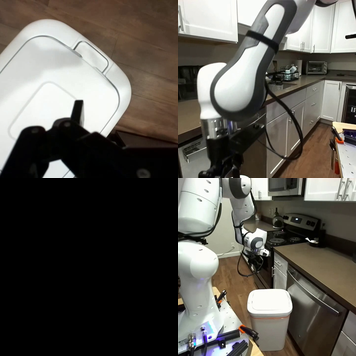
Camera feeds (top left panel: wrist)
Q: For my lab report, what is the width of the small rectangular button @ (92, 57)?
a) 54 millimetres b) 37 millimetres
A: b)
Q: What is the depth value of the small rectangular button @ (92, 57)?
a) 240 millimetres b) 427 millimetres c) 135 millimetres d) 76 millimetres
A: b)
Q: Give me the longest visible dimension of the small rectangular button @ (92, 57).
a) 44 millimetres b) 22 millimetres c) 169 millimetres d) 86 millimetres
A: d)
